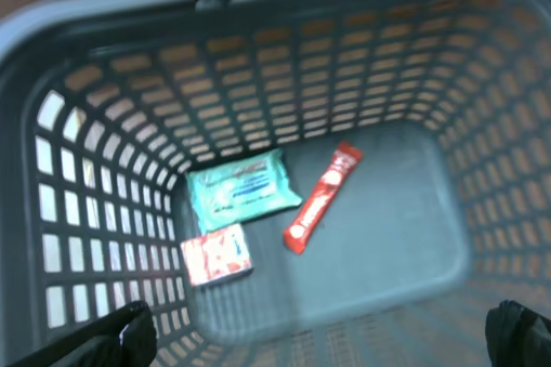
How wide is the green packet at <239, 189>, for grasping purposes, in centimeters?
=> around 7.4 centimeters
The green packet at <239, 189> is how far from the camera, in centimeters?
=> around 43.5 centimeters
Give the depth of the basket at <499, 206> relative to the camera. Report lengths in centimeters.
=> around 38.2 centimeters
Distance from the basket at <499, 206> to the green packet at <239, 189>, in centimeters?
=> around 30.1 centimeters
